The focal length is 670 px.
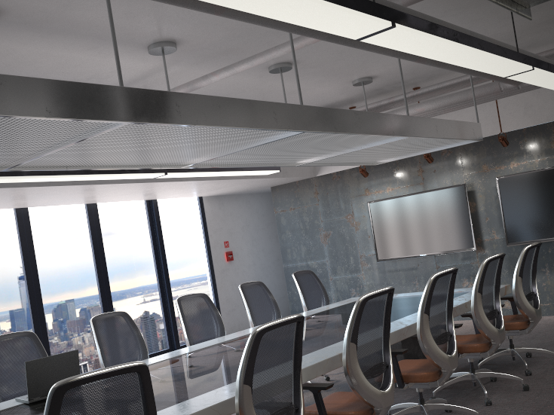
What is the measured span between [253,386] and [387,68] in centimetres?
550

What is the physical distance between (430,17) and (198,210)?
24.6ft

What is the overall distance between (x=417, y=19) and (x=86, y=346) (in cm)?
761

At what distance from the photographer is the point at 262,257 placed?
12696mm

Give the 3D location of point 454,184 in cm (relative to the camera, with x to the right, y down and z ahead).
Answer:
(255, -33, 972)

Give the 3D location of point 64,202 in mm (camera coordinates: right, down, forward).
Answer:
(-2909, -61, 9101)

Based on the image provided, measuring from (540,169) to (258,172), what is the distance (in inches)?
146

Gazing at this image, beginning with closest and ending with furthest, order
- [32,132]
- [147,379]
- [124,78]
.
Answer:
1. [147,379]
2. [32,132]
3. [124,78]

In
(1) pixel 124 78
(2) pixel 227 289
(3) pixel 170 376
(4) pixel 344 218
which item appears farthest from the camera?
(2) pixel 227 289

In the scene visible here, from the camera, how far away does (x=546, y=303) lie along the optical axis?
9.00 meters

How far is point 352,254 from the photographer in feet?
35.6

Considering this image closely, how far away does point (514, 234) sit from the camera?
9.09 m

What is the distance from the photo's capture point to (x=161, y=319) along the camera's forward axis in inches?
420

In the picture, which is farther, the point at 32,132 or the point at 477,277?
the point at 477,277

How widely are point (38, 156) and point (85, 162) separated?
0.63 metres

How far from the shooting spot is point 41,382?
4.30 m

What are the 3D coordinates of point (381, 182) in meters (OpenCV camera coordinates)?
(1.63, -0.38, 10.45)

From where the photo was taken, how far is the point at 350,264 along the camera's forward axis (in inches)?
429

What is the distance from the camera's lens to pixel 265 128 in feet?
14.7

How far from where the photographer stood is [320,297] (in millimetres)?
7942

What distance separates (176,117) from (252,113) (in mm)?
685

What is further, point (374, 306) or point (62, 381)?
point (374, 306)

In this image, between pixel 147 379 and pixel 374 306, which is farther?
pixel 374 306
